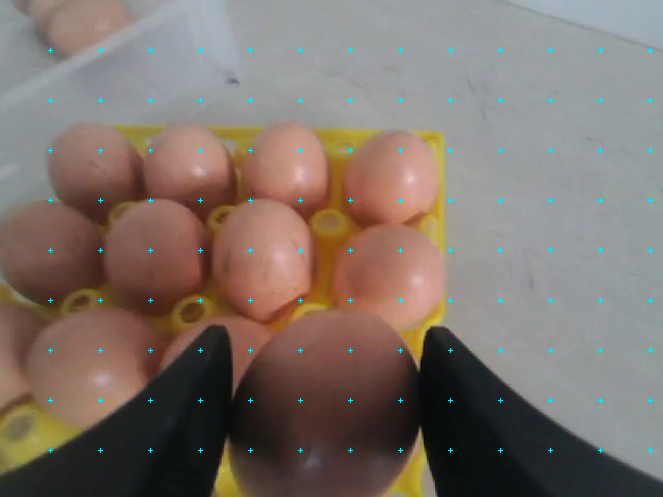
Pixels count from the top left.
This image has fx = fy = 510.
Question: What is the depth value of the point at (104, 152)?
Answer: around 237 mm

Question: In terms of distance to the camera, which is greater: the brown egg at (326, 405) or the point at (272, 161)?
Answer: the point at (272, 161)

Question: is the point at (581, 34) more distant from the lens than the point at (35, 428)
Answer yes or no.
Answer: yes

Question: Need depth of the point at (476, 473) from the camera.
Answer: around 82 mm

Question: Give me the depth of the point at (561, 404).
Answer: around 210 mm

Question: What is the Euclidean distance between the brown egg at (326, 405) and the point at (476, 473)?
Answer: around 29 mm

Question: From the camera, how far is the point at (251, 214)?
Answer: around 192 mm

